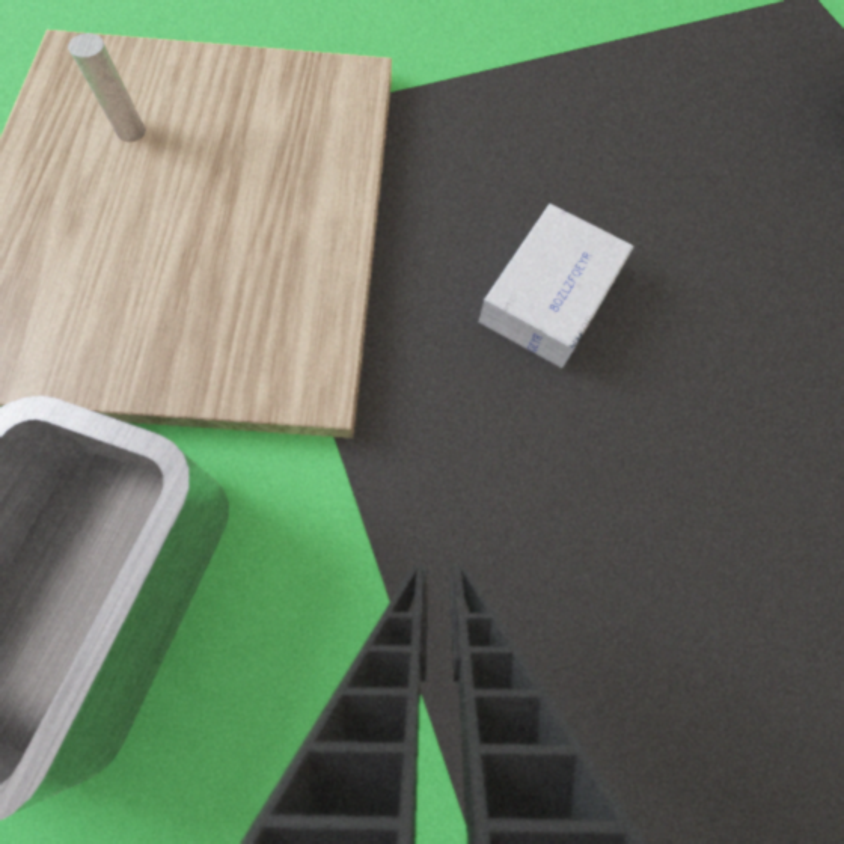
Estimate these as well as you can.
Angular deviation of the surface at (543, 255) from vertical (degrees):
90 degrees
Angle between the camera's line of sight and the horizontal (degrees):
69 degrees
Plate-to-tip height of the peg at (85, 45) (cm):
3.8 centimetres
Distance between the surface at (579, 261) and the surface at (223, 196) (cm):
14.7 centimetres
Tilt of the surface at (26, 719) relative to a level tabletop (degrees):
0 degrees
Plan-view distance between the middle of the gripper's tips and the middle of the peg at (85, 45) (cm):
22.8 centimetres
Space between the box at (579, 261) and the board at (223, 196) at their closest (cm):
4.5 centimetres
